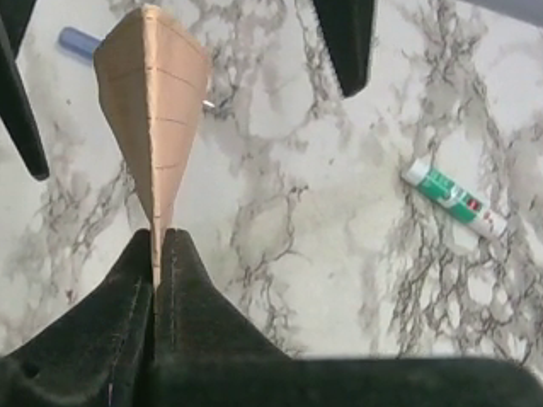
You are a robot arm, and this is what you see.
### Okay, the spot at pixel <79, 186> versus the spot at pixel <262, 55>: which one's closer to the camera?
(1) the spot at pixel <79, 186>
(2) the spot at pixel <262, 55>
1

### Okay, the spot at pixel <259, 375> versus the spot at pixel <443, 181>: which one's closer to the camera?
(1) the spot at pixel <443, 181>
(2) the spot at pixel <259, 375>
2

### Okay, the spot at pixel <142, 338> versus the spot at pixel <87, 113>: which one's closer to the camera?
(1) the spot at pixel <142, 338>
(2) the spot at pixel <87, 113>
1

